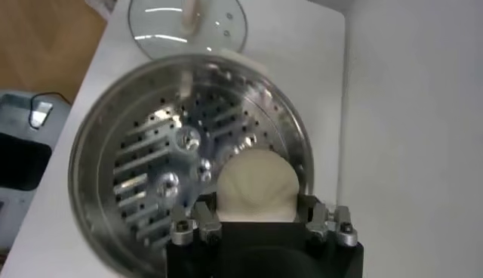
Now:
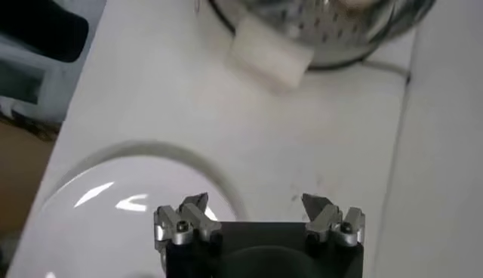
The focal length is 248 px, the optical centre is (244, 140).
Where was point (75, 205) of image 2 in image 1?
out of view
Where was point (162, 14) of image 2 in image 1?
hidden
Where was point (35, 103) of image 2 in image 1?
out of view
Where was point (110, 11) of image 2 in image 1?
[39, 199]
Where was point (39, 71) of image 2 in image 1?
out of view
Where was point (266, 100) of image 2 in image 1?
hidden
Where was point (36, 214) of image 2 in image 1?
out of view
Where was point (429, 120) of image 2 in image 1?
hidden
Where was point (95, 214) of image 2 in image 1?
out of view
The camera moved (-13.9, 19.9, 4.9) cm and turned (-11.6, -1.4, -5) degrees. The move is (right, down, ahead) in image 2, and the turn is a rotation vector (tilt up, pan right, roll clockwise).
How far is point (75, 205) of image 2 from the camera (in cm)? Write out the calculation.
Same point in image 1: out of view, so can't triangulate
Depth by eye ≈ 37.4 cm
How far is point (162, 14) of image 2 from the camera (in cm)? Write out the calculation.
Same point in image 1: hidden, so can't triangulate
Depth by eye ≈ 43.0 cm
